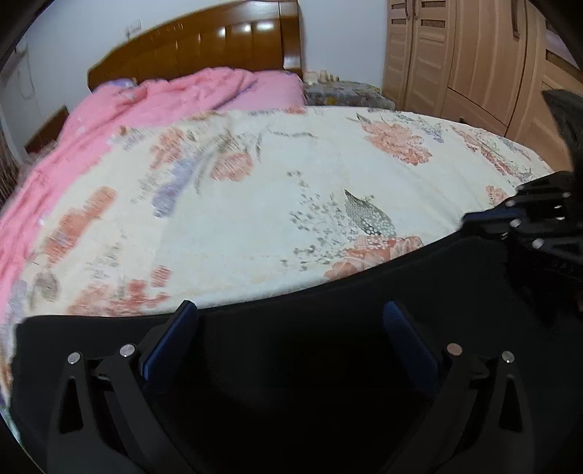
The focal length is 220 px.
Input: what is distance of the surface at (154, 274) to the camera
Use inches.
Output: 6
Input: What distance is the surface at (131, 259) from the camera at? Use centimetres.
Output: 17
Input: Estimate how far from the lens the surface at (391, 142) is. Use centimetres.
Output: 25
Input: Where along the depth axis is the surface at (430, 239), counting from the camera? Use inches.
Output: 6
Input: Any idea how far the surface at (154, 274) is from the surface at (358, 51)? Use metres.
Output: 1.78
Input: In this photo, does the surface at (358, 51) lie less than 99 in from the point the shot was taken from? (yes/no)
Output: yes
